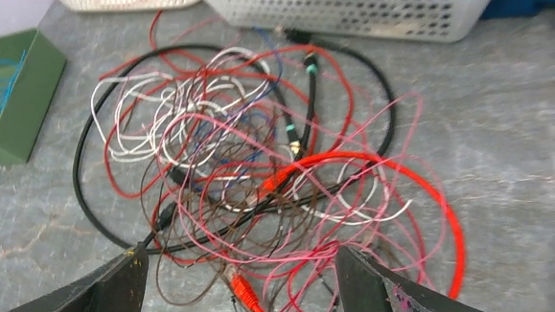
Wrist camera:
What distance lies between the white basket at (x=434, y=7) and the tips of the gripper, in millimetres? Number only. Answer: 300
